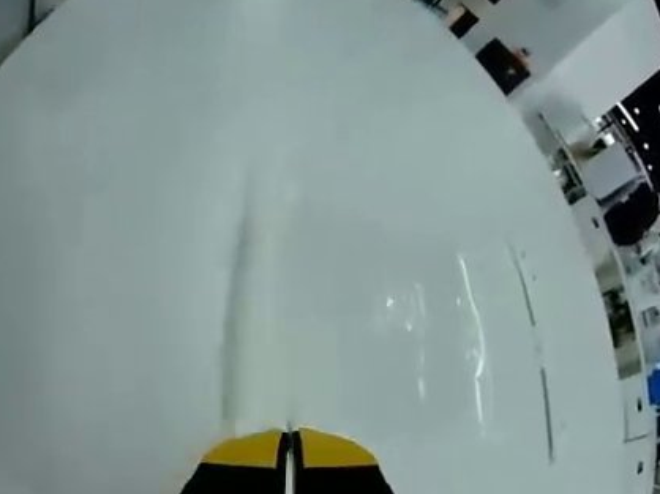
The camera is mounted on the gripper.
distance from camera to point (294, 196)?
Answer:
Roughly 22.6 centimeters
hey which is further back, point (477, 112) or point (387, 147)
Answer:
Point (477, 112)
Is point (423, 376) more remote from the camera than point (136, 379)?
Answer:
Yes
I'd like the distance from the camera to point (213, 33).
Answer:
Roughly 27.7 centimeters
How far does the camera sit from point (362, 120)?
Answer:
Roughly 32.5 centimeters
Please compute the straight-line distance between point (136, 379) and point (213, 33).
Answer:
Roughly 32.2 centimeters
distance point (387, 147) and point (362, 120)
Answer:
Roughly 3.8 centimeters
